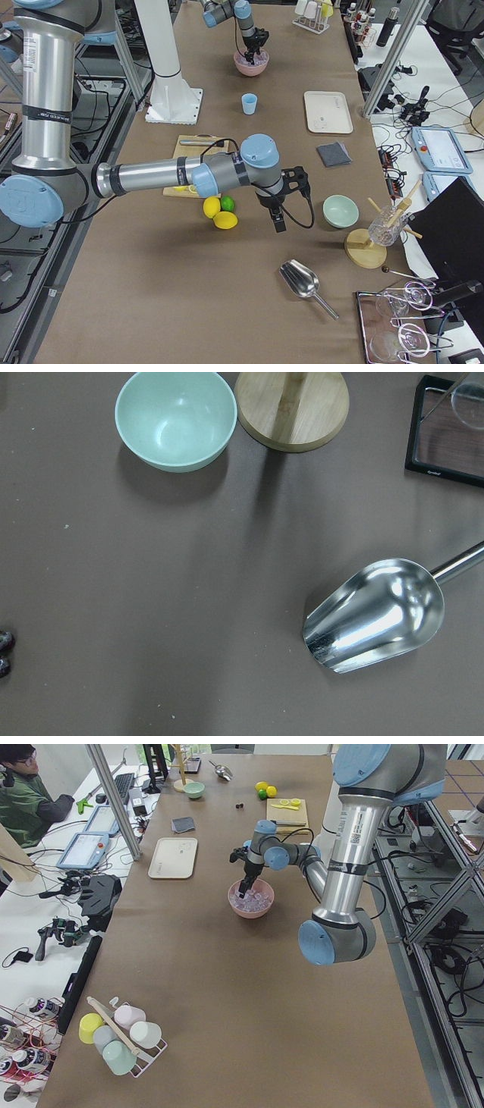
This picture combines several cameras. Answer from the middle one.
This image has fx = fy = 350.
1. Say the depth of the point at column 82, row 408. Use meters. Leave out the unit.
0.446
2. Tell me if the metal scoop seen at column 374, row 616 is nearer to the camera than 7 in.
Nope
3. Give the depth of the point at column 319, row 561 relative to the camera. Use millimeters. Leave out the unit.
413
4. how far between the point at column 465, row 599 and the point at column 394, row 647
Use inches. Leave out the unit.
4.7
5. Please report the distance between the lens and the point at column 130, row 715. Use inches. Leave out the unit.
14.5
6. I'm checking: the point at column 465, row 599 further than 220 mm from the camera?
Yep
